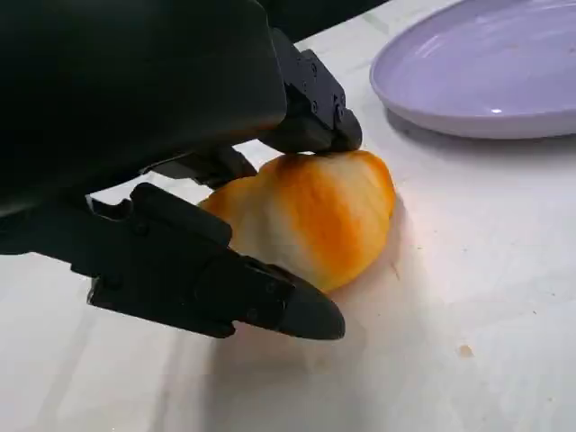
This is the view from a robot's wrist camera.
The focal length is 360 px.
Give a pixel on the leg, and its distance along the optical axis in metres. There isn't a leg in this view.
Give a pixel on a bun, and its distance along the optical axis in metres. (315, 217), 0.13 meters
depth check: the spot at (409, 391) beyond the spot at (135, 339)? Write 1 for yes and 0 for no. 0
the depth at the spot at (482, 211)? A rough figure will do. 0.15 meters
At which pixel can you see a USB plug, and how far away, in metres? I can't answer that: there isn't a USB plug in the photo.
